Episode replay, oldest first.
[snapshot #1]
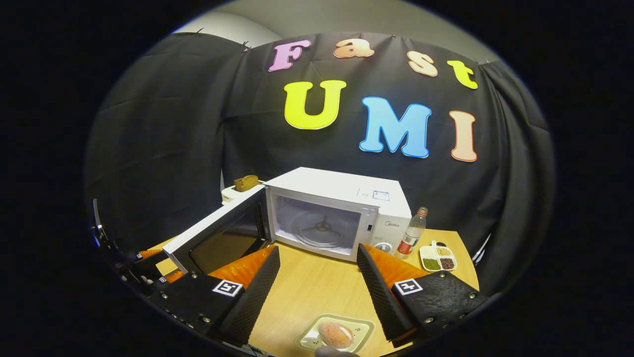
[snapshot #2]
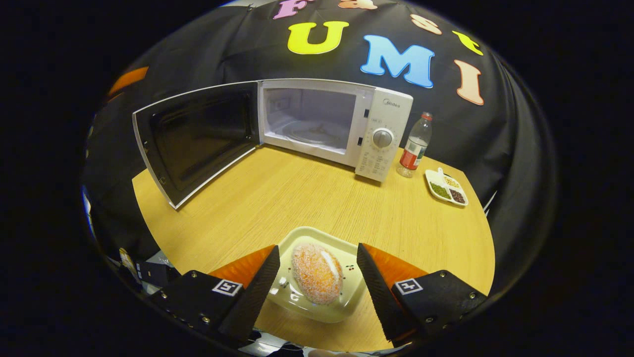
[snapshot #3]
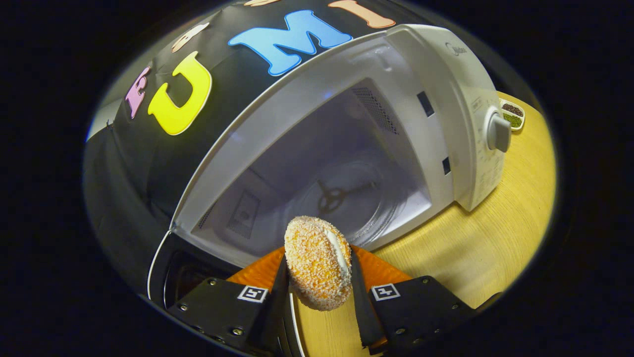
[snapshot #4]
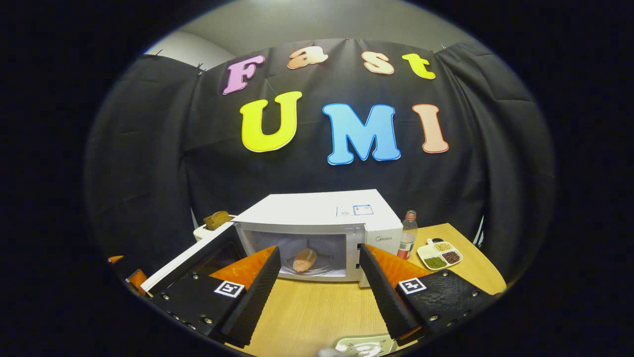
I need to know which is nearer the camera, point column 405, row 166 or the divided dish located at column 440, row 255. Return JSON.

{"value": "divided dish located at column 440, row 255"}

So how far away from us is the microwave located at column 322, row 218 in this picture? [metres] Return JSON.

{"value_m": 0.358}

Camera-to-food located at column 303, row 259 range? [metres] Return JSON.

{"value_m": 0.426}

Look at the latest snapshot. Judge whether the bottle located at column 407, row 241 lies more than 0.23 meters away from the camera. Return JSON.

{"value": true}

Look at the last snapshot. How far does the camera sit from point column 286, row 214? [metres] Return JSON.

{"value_m": 0.388}

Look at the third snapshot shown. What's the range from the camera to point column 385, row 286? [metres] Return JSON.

{"value_m": 0.063}

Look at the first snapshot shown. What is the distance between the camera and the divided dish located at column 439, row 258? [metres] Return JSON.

{"value_m": 0.380}

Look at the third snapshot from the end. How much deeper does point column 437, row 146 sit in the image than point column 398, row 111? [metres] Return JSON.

{"value_m": 0.295}

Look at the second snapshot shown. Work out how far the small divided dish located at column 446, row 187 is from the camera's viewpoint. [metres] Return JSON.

{"value_m": 0.382}

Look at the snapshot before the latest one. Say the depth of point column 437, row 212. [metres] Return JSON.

{"value_m": 0.171}

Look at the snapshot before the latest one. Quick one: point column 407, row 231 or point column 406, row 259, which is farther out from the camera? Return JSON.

{"value": "point column 407, row 231"}

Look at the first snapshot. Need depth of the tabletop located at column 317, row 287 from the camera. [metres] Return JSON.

{"value_m": 0.331}

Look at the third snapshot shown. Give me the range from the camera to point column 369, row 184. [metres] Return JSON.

{"value_m": 0.278}

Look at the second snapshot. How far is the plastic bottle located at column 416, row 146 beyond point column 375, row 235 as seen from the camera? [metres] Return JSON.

{"value_m": 0.121}

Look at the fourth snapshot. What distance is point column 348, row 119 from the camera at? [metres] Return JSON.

{"value_m": 0.649}

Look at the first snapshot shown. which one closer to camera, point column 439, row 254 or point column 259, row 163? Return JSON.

{"value": "point column 439, row 254"}

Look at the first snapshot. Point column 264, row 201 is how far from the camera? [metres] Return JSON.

{"value_m": 0.432}

